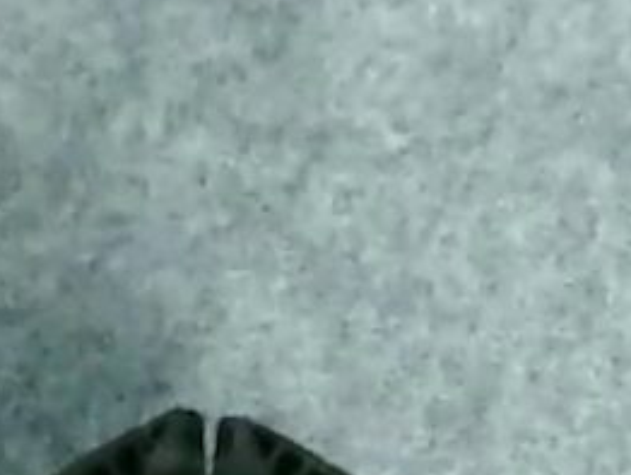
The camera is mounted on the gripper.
- Pixel (627, 307) and pixel (152, 440): which of them is farther from the lens?
1) pixel (152, 440)
2) pixel (627, 307)
- 2
- Is pixel (251, 143) at less than 2.7 inches from the camera?
1) Yes
2) No
- 2
- In the actual world, pixel (239, 88) is how far from pixel (152, 440)?
1) 4.6 inches
2) 2.2 inches
- 2
- How far does pixel (239, 88) lie from the point of view of this shot?
1) 1.6 inches
2) 0.8 inches
3) 3.1 inches
4) 6.0 inches
- 4
- If I'm looking through this camera, how far away is pixel (282, 206)?
1) 5.9 inches
2) 12.5 inches
- 1
- Distance of pixel (333, 201) from the lens?
1) 3.3 inches
2) 5.9 inches
3) 10.6 inches
4) 19.0 inches
- 2
